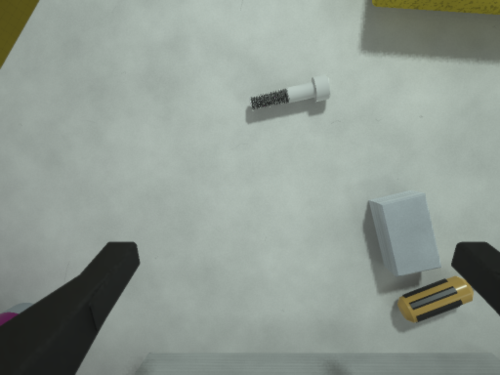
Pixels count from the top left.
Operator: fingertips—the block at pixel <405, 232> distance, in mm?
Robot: 117 mm, roughly.
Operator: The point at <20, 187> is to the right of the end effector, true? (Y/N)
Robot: N.
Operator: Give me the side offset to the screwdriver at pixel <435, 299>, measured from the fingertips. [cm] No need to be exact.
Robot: About 10 cm to the right.
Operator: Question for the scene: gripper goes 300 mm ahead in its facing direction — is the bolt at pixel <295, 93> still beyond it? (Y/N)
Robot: N.
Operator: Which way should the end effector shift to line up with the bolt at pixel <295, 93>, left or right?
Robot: From what I can see, right.
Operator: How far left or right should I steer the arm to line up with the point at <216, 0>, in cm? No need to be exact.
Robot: Around 4 cm to the left.
